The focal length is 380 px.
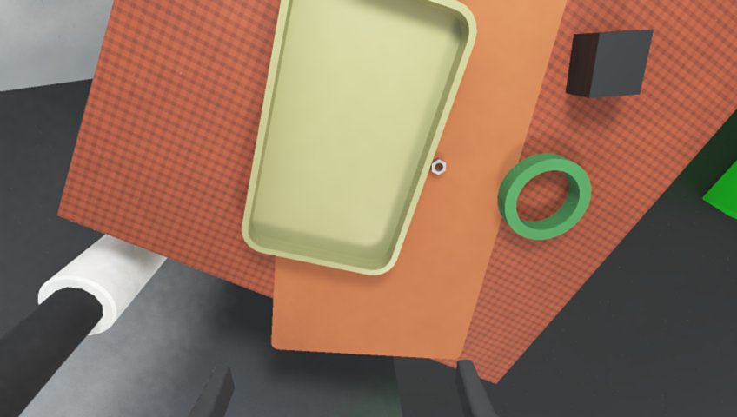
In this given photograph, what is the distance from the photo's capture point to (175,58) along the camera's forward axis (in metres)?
0.384

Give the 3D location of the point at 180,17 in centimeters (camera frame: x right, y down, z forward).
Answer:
(-18.3, -18.6, 37.0)

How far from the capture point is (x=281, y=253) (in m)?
0.447

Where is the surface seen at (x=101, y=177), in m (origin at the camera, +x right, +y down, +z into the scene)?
(-0.300, -0.035, 0.427)

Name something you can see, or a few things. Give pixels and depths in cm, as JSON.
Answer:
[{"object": "nut", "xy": [441, 168], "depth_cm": 44.4}, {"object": "block", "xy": [608, 63], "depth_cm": 37.0}, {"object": "tray", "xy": [352, 126], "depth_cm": 41.9}]

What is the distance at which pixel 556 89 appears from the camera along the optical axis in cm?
42.0

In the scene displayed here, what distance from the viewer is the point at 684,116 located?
0.442 meters

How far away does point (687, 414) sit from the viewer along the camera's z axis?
166.6 centimetres

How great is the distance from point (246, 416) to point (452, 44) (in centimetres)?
64.6

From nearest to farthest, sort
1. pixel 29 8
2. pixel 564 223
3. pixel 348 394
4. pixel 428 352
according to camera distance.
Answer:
1. pixel 564 223
2. pixel 428 352
3. pixel 29 8
4. pixel 348 394

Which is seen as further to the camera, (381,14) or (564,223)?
(564,223)

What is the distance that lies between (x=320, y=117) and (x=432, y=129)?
4.84 inches

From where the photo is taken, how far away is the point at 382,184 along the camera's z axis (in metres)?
0.448

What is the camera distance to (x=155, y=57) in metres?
0.383

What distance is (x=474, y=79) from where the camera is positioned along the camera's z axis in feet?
1.347

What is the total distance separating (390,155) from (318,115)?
9.2 cm

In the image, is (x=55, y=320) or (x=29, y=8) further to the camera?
(x=29, y=8)

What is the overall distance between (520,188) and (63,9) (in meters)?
0.826
